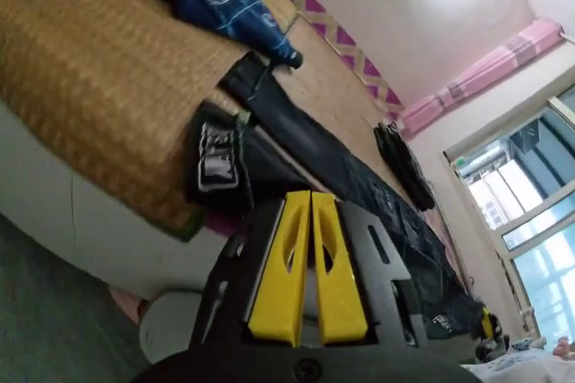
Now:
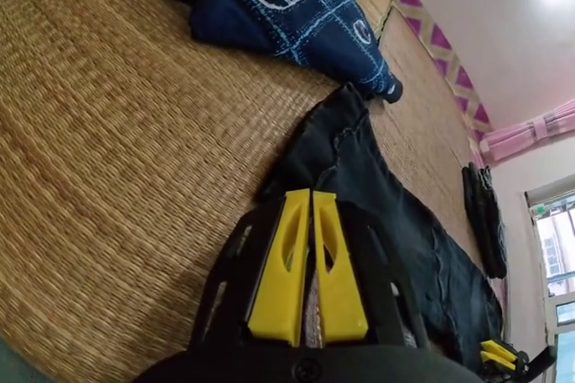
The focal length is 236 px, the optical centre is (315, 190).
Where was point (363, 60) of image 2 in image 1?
[270, 34]
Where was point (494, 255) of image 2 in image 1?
[419, 189]
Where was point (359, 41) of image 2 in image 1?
[267, 24]
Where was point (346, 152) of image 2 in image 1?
[266, 81]
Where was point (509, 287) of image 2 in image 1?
[450, 229]
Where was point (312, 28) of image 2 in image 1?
[237, 15]
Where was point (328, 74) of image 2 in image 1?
[249, 44]
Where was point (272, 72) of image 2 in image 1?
[217, 39]
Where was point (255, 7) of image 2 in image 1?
[207, 2]
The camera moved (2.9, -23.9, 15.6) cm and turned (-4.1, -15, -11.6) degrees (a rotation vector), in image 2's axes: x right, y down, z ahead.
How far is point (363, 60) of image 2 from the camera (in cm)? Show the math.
In image 1: (270, 34)
Lens distortion: too large to triangulate
Depth by eye ≈ 37.2 cm
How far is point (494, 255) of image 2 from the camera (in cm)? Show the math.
In image 1: (419, 189)
Lens distortion: too large to triangulate
Depth by eye ≈ 86.1 cm
